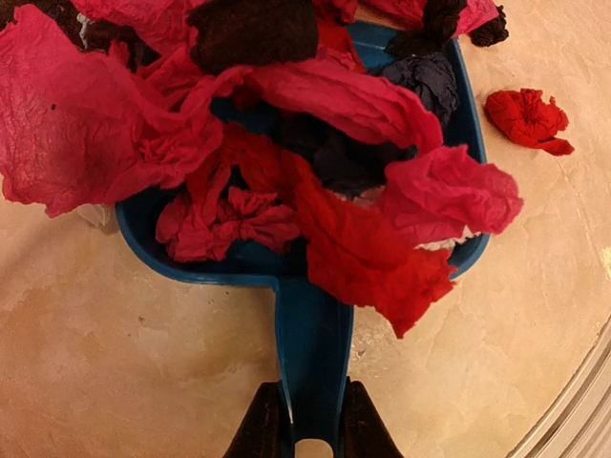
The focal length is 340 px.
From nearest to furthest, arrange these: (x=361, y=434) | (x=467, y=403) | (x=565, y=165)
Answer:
(x=361, y=434)
(x=467, y=403)
(x=565, y=165)

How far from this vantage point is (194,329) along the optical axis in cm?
10.5

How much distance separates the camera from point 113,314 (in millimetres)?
101

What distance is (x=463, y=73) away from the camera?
112mm

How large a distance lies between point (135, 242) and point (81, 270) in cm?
3.9

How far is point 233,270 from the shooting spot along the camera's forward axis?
0.09 meters

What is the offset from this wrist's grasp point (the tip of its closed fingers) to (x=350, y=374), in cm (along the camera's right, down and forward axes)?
(1.4, 0.0, 1.6)

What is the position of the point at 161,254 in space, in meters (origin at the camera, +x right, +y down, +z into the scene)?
(-0.041, 0.007, 0.090)

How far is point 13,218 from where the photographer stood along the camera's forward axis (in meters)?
0.10

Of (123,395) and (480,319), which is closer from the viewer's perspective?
(123,395)

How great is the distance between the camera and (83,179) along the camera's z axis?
0.07m

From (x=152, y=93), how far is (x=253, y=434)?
0.08 m

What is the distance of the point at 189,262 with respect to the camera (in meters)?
0.09

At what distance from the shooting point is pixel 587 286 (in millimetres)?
132

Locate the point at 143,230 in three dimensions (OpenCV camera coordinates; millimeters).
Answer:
(-47, 0, 90)

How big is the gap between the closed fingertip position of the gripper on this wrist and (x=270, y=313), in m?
0.03

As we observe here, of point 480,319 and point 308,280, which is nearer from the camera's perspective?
point 308,280

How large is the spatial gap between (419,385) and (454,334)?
0.078ft

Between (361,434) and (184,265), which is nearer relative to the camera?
(361,434)

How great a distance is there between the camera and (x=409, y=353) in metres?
0.11

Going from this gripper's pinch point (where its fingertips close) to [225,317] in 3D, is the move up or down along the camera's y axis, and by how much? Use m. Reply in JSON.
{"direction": "up", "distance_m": 0.022}

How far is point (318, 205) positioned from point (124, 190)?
0.05m

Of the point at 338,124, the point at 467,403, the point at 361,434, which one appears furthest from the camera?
the point at 467,403

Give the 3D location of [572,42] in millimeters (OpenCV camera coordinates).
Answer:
(182, -128, 155)

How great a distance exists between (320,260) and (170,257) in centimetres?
4.4

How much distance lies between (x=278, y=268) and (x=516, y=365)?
4.54 inches

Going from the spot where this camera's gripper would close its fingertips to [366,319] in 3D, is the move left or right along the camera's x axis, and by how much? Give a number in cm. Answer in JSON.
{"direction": "right", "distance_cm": 2.0}
